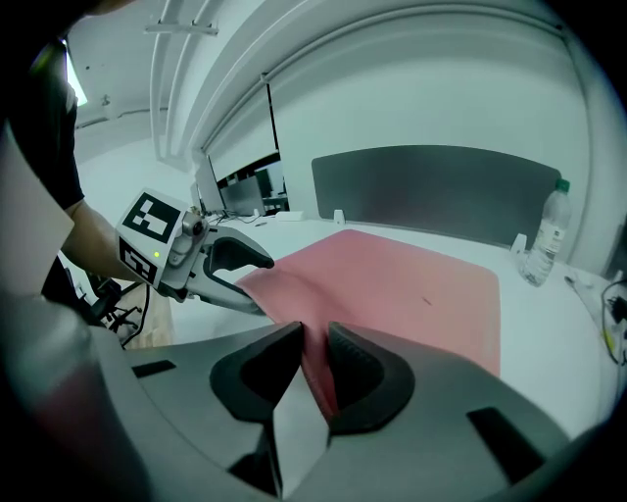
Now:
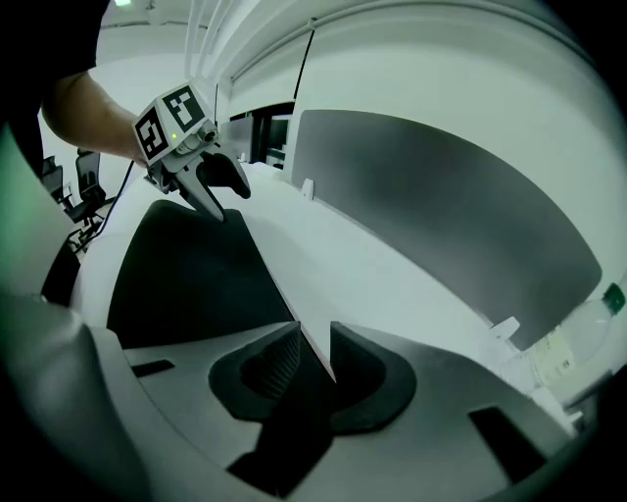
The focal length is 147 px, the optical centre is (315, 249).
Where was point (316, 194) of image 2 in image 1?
[348, 218]
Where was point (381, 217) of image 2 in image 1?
[406, 215]
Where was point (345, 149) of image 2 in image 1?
[361, 179]
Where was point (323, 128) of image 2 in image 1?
[337, 169]
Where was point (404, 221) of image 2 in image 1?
[422, 211]
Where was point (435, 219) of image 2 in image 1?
[441, 201]
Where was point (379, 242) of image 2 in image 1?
[412, 232]
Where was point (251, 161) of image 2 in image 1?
[267, 213]
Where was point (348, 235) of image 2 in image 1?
[392, 237]
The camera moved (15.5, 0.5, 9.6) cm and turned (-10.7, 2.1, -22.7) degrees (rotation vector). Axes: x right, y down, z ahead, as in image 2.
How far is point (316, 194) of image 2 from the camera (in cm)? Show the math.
In image 1: (348, 218)
Lens distortion: small
With the camera's turn undone = (348, 218) rotated by (10.7, -2.1, 22.7) degrees = (359, 204)
Disparity in x = 359 - 316 = 43 px
Pixels from centre = 359 - 315 = 44 px
Depth = (focal length × move right - pixels from centre × move ahead) / disparity = (147 × 15.5 - 44 × 9.6) / 43 = (2278.5 - 422.4) / 43 = 1856.1 / 43 = 43.2 cm
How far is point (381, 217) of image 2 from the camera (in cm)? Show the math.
In image 1: (406, 215)
Lens distortion: too large to triangulate
Depth by eye ≈ 30.9 cm
